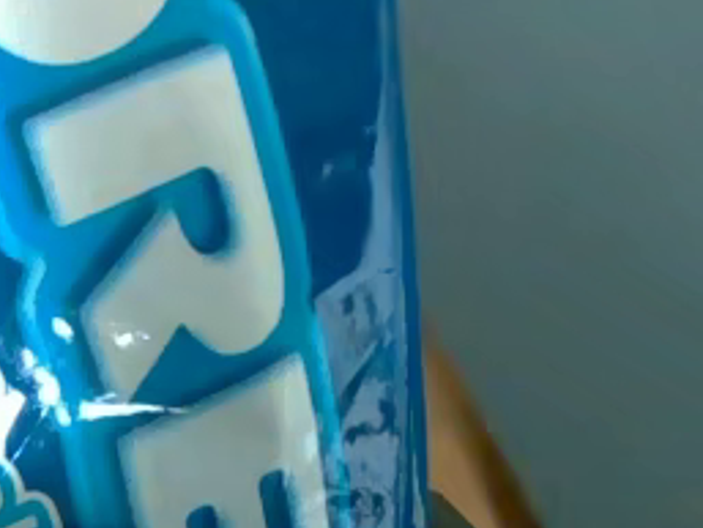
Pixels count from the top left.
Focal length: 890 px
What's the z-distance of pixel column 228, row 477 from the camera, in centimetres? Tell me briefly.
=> Seen from the camera, pixel column 228, row 477 lies at a depth of 6.5 cm.
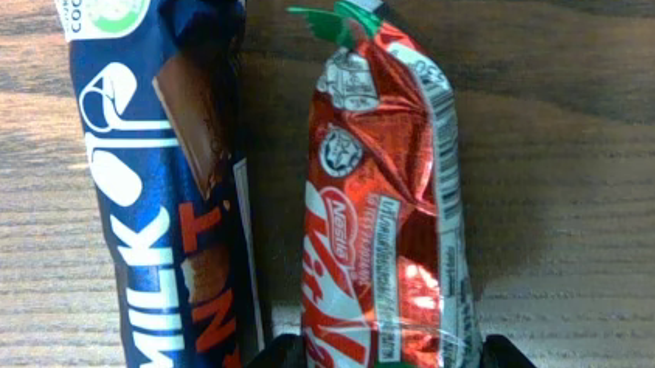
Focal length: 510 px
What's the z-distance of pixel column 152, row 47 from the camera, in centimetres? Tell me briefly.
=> Seen from the camera, pixel column 152, row 47 lies at a depth of 7.5 cm.
